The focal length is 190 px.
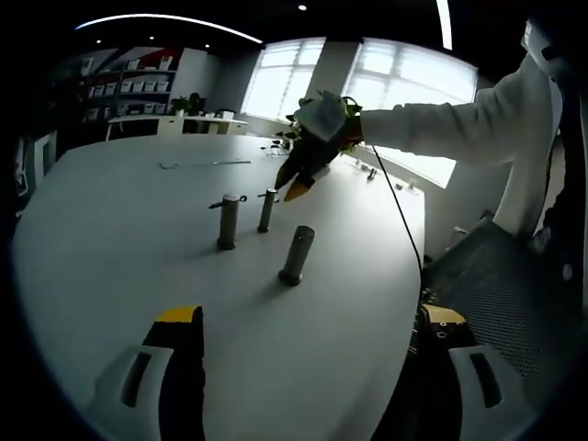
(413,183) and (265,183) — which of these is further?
(413,183)

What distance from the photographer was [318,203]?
45.4 centimetres

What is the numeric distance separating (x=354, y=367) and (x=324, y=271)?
13.1 centimetres

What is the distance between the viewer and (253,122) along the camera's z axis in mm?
3513

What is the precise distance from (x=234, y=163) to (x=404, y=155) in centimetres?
229.0

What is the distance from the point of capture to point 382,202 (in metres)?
0.671

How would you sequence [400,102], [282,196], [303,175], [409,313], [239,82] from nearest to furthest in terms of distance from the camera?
[409,313]
[303,175]
[282,196]
[400,102]
[239,82]

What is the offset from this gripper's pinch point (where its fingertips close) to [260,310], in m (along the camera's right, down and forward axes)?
(-0.047, 0.022, 0.052)

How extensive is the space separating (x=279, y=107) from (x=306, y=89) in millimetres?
637

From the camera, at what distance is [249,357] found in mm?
122

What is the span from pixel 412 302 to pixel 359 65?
123.91 inches

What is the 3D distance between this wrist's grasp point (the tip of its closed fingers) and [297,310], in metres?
0.072

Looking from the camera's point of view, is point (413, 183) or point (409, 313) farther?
point (413, 183)

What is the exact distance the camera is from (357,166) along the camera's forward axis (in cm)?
140.8

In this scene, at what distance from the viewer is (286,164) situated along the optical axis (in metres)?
0.354

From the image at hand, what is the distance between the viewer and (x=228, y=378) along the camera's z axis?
0.101m

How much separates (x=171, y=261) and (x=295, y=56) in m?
4.069

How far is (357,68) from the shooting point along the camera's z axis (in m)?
2.129

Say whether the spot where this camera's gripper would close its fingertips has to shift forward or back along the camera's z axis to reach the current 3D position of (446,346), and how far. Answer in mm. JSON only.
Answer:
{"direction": "back", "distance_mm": 59}

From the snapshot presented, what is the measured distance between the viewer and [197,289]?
0.524ft

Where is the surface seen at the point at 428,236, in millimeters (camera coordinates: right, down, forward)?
(1551, 156, 2129)

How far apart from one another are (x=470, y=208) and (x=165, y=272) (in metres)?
2.657

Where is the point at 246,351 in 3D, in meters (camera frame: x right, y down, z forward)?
(-0.048, 0.102, 0.127)

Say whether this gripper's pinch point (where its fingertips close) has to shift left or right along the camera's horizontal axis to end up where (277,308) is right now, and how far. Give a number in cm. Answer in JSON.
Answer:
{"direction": "left", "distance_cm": 3.1}

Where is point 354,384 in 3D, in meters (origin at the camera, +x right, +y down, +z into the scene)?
(0.041, 0.136, 0.121)

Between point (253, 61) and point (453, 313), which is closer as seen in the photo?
point (453, 313)

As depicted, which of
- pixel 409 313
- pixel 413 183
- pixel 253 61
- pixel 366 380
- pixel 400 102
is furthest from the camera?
pixel 253 61
